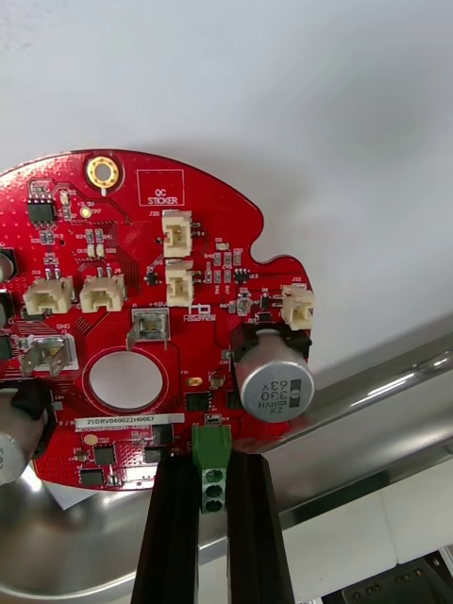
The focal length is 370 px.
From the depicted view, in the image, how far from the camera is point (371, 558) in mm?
203

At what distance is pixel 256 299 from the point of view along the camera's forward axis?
92 mm

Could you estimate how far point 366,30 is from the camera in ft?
0.291

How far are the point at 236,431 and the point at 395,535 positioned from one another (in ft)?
0.509

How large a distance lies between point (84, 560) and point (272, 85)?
0.538ft

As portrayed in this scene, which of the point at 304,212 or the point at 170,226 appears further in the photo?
the point at 304,212

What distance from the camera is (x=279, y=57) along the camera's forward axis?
3.47 inches

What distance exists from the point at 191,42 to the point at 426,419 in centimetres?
13.9

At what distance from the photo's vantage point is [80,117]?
8.7 centimetres

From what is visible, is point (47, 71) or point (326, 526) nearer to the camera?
point (47, 71)

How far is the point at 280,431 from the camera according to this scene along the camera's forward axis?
0.109 meters

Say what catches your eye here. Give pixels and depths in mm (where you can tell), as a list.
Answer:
- green connector [211,450]
- single round red circuit board [142,311]: 89 mm

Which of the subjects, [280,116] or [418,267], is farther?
[418,267]

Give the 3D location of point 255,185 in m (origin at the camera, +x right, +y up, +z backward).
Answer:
(0.010, 0.029, -0.100)

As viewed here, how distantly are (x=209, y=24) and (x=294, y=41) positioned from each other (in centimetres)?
2.1

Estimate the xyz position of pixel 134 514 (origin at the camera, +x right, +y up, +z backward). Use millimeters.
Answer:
(-31, -84, -139)

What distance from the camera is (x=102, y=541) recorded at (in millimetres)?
135

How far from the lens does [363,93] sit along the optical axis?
95 millimetres
